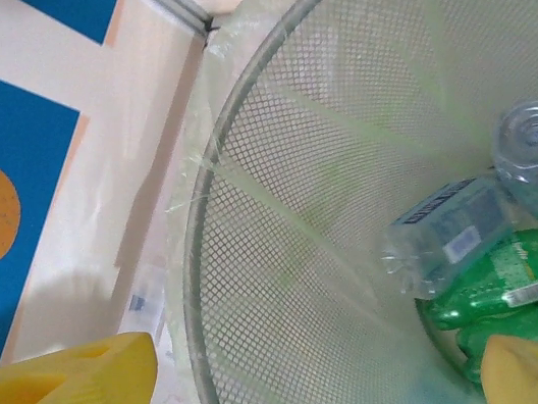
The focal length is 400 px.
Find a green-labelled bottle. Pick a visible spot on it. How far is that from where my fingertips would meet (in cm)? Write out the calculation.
Where the fingertips would meet: pixel (319, 353), depth ~ 9.4 cm
Green-labelled bottle: pixel (534, 265), depth ~ 30.7 cm
Forward = object depth - fingertip depth = 30.7 - 9.4 = 21.3 cm
Right of the fingertips ~ 16.9 cm
Down from the fingertips ~ 0.9 cm
Distance = sqrt(forward**2 + right**2 + down**2) = sqrt(21.3**2 + 16.9**2 + 0.9**2) = 27.2 cm
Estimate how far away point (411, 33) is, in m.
0.21
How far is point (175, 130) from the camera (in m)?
0.69
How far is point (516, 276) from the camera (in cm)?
31.0
